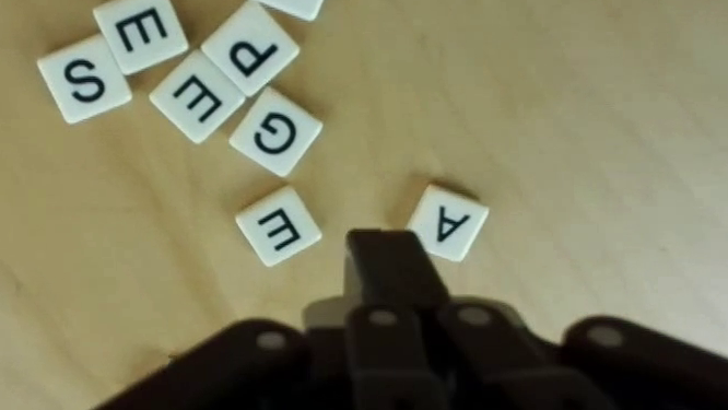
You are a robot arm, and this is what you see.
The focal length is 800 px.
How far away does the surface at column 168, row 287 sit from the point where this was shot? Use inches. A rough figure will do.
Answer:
9 in
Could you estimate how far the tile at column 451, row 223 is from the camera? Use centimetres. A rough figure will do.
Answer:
23 cm
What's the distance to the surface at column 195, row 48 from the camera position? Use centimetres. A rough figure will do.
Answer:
20 cm
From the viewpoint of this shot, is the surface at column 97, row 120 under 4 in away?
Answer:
no
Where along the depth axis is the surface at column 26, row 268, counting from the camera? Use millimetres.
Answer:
219 mm
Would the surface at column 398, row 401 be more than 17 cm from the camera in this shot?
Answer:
no
